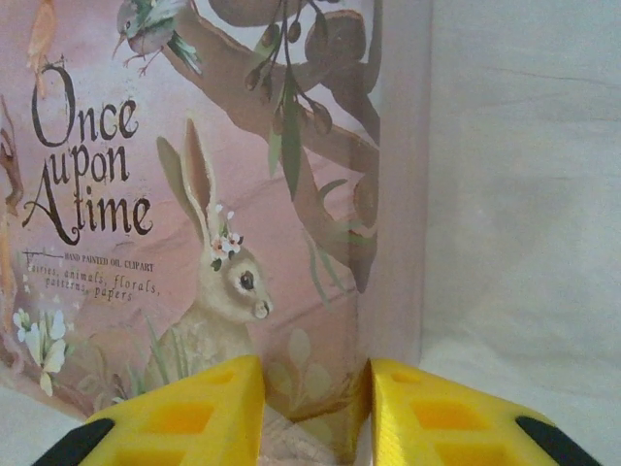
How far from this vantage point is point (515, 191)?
0.452 feet

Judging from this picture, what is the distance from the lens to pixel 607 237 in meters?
0.13

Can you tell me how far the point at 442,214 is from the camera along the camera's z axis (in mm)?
151

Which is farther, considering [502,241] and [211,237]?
[502,241]

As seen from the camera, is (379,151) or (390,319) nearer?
(379,151)

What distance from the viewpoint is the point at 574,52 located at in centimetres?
12.6

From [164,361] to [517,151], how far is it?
13.8 cm

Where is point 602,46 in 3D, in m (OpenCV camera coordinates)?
(0.096, -0.061, 0.123)

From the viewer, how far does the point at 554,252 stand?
0.439ft

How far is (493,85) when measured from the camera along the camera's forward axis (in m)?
0.14

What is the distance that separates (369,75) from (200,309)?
7.1cm

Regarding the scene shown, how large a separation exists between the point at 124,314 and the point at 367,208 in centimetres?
8.4

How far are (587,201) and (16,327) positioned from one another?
220 millimetres

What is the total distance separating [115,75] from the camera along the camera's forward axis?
4.42 inches

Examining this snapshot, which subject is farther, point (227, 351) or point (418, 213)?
point (418, 213)

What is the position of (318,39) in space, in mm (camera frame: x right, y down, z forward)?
(3, -41, 80)

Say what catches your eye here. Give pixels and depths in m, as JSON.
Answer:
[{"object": "hare", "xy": [228, 282], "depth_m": 0.097}, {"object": "pink box", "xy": [195, 194], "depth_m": 0.100}]

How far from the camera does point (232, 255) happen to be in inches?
3.76
